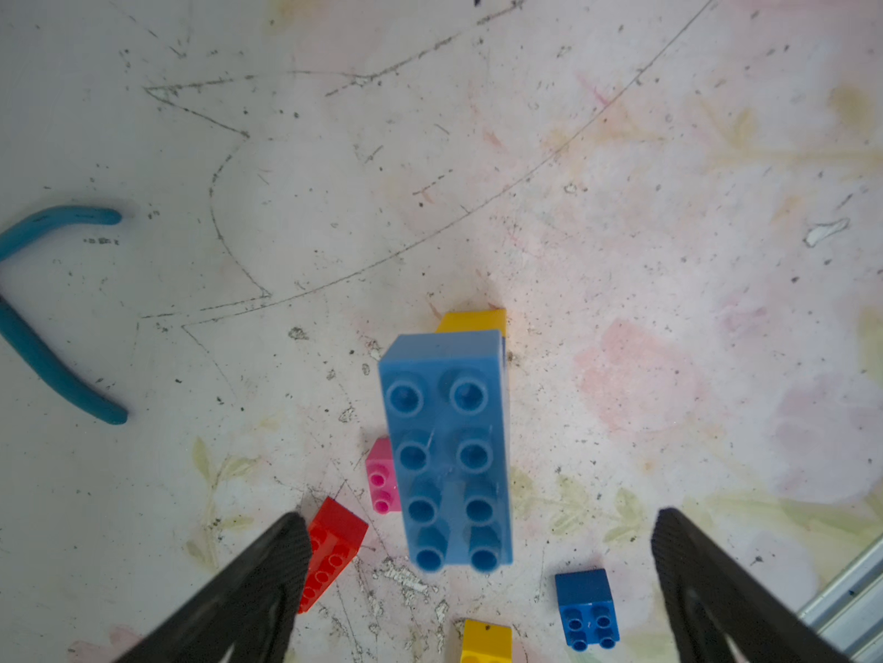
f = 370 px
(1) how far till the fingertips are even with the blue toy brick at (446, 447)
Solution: 12mm
